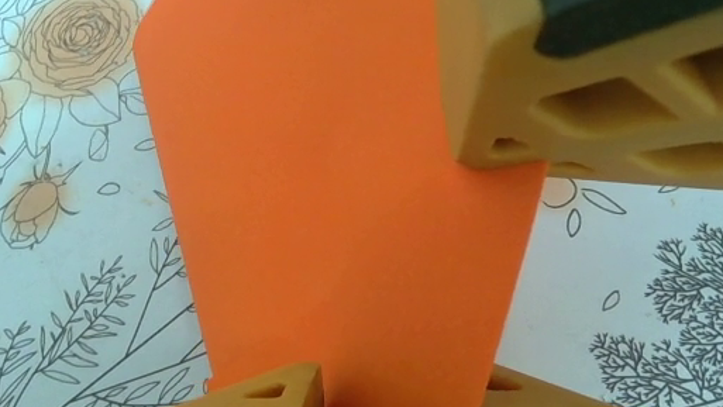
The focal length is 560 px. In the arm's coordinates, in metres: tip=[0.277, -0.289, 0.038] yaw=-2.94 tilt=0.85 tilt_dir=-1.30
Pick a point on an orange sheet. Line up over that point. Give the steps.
Orange sheet: pixel (344, 249)
Going straight down, the gripper lands at: (383, 387)
Gap right in the picture: about -0.005 m
Gap up in the picture: about 0.021 m
Picture right, in the arm's axes = (cos(yaw), sin(yaw)) = (cos(-2.94), sin(-2.94)) = (-0.980, -0.200)
Picture up, in the arm's axes = (-sin(yaw), cos(yaw)) = (0.200, -0.980)
Move = gap right * picture right + gap up * picture up = -0.005 * (-0.980, -0.200) + 0.021 * (0.200, -0.980) = (0.009, -0.020) m
Goal = tip + move = (0.277, -0.289) + (0.009, -0.020) = (0.286, -0.309) m
Length of the move = sqrt(0.009^2 + (-0.020)^2) = 0.022 m
Already lined up (within 0.02 m)? 0.022 >= 0.02, so no
